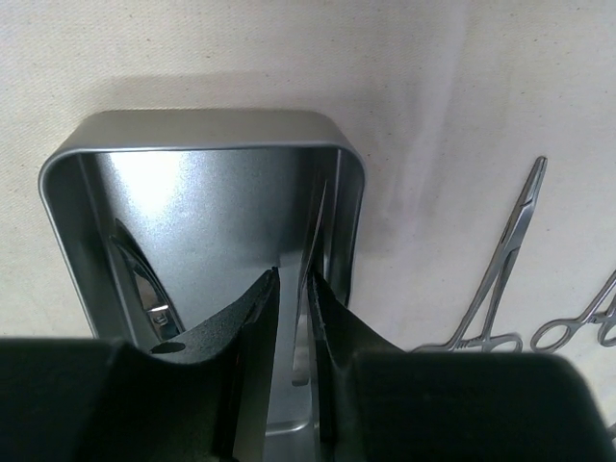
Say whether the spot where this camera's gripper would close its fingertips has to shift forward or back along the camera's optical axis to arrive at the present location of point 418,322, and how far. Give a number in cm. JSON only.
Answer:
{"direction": "forward", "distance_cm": 4.7}

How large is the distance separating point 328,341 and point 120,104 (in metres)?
0.093

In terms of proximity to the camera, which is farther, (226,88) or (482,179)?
(482,179)

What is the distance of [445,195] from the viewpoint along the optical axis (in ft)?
0.502

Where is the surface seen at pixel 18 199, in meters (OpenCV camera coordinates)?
(-0.095, -0.011, 0.123)

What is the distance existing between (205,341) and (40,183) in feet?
0.198

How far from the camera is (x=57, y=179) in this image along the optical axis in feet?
0.333

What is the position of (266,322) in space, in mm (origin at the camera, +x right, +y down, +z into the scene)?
(-11, 24, 102)

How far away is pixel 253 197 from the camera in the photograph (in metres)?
0.139

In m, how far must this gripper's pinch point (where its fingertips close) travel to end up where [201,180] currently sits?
0.051

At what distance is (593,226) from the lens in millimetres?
178

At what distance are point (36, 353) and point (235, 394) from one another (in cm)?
3.7

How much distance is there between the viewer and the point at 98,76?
0.351ft

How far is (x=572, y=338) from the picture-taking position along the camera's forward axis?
23.0 cm

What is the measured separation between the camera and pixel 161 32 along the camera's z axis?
0.340 ft

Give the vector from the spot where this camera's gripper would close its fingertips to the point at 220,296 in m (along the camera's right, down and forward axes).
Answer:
(-0.031, 0.010, 0.014)

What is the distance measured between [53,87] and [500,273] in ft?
0.643

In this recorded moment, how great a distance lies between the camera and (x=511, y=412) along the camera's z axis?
0.030 metres

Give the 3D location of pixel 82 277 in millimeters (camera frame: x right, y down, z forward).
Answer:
(-67, 13, 112)

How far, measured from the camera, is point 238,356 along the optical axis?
0.070 meters

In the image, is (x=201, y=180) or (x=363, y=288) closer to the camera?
(x=201, y=180)

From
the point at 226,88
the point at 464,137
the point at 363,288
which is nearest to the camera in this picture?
the point at 226,88

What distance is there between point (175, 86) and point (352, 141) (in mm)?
60

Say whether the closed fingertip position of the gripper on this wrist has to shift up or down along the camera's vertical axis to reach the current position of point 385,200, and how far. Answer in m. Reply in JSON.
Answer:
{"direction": "up", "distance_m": 0.031}

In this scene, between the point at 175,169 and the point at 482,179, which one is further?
the point at 482,179

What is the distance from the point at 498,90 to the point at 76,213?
0.145 metres

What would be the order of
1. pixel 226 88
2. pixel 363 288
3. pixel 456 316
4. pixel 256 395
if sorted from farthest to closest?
pixel 456 316 > pixel 363 288 > pixel 226 88 > pixel 256 395
